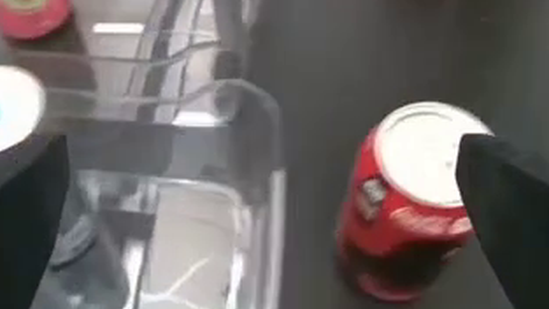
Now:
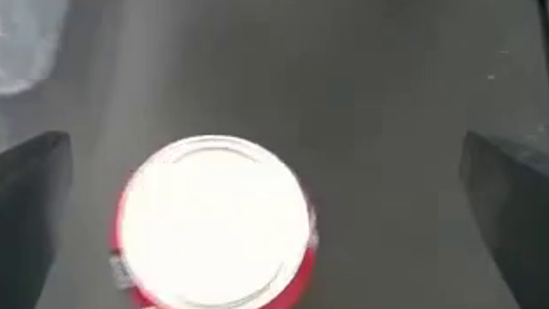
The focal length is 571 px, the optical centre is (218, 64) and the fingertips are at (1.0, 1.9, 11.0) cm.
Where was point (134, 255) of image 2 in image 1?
[391, 170]
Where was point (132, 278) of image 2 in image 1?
[391, 185]
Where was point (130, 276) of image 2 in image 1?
[390, 185]
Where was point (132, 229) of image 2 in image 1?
[389, 153]
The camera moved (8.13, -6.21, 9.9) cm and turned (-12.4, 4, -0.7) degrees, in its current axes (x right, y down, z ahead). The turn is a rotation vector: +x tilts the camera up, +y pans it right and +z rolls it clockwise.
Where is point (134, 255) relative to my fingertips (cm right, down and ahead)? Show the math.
Match in image 1: (391, 170)
Lens distortion: small
Without the rotation = (391, 170) rotated by (12.4, -4, 0.7) degrees = (345, 46)
Disparity in x = 345 - 134 = 211 px
Pixels from centre = 345 - 218 = 127 px
Depth = (focal length · move right - pixels from centre · move ahead) / disparity = (571 · 8.13 - 127 · 9.9) / 211 = (4642.23 - 1257.3) / 211 = 3384.93 / 211 = 16.0 cm
Right of the camera = (x - centre x) · depth / focal length = (134 - 218) · 16.0 / 571 = -2.4 cm
Down from the camera = (y - centre y) · depth / focal length = (255 - 64) · 16.0 / 571 = 5.4 cm
Offset = (right, down, depth) - fingertips = (-2.4, 5.4, 16.0) - (1.0, 1.9, 11.0) = (-3.4, 3.5, 5.0) cm
Is that point where the fingertips would close? no
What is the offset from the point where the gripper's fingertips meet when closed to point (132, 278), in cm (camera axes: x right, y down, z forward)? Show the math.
Match in image 1: (391, 185)
Lens distortion: small
Without the rotation = (391, 185) rotated by (12.4, -4, 0.7) degrees = (344, 60)
Disparity in y = 60 - 278 = -218 px
Pixels from centre = 60 - 64 = -4 px
Depth = (focal length · move down - pixels from centre · move ahead) / disparity = (571 · (-6.21) - (-4) · 9.9) / (-218) = (-3545.91 - (-39.6)) / (-218) = -3506.31 / (-218) = 16.1 cm
Right of the camera = (x - centre x) · depth / focal length = (132 - 218) · 16.1 / 571 = -2.4 cm
Down from the camera = (y - centre y) · depth / focal length = (278 - 64) · 16.1 / 571 = 6.0 cm
Offset = (right, down, depth) - fingertips = (-2.4, 6.0, 16.1) - (1.0, 1.9, 11.0) = (-3.4, 4.1, 5.1) cm
Is that point where the fingertips would close? no
